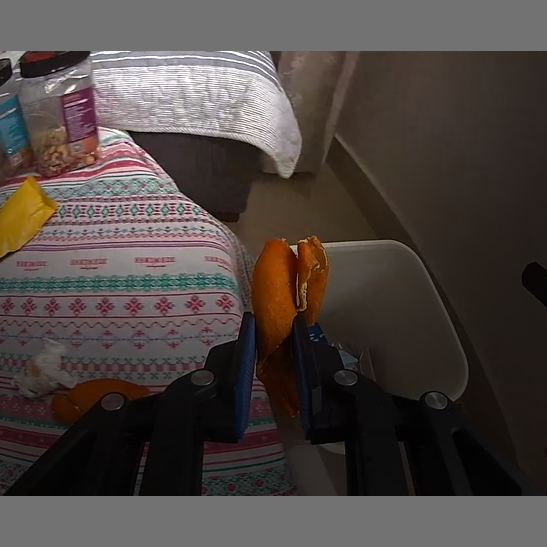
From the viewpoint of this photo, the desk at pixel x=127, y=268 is 26 cm away.
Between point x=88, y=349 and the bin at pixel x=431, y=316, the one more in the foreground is point x=88, y=349.
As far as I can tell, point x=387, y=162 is 69 cm from the camera.
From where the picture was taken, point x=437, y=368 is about 33 cm away.
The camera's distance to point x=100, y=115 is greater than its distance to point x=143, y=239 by 5 cm.
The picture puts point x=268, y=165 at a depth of 71 cm.
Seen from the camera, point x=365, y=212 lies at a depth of 79 cm.
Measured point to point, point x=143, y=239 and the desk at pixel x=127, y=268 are 4 cm apart.
